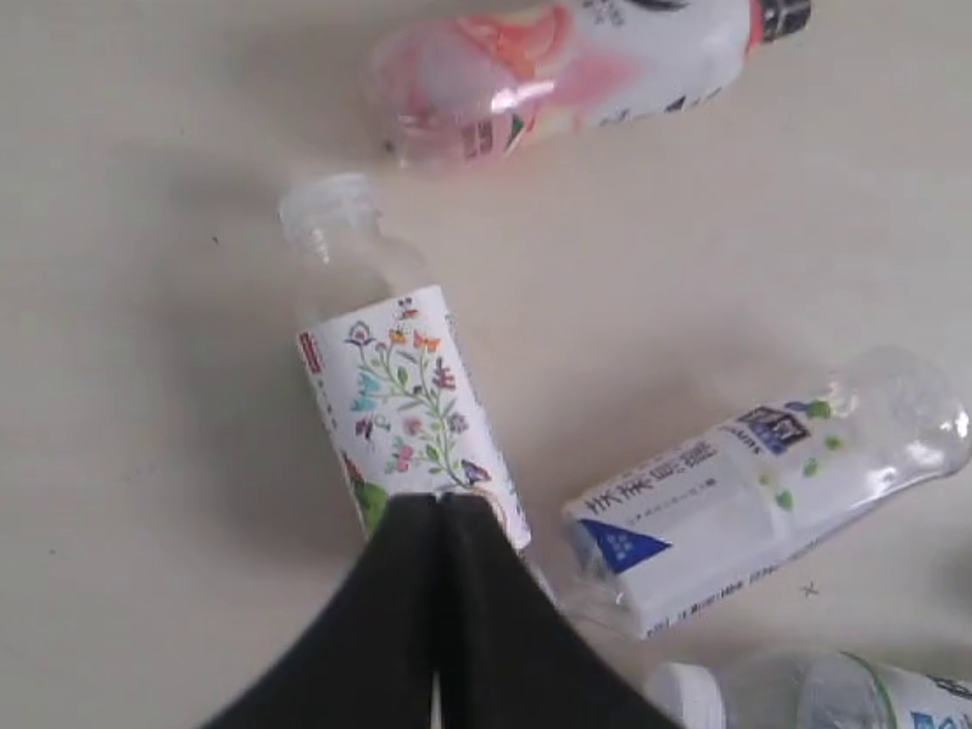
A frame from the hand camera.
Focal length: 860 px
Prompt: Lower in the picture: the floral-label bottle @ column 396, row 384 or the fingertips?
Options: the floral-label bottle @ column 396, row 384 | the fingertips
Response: the fingertips

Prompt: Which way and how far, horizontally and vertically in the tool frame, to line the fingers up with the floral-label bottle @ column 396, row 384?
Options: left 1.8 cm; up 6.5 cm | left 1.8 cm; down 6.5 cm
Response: left 1.8 cm; down 6.5 cm

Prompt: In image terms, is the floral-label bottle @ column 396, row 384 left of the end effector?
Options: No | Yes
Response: Yes

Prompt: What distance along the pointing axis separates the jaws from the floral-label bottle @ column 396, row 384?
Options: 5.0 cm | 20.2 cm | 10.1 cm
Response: 20.2 cm

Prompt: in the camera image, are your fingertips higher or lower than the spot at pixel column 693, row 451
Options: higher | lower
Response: lower

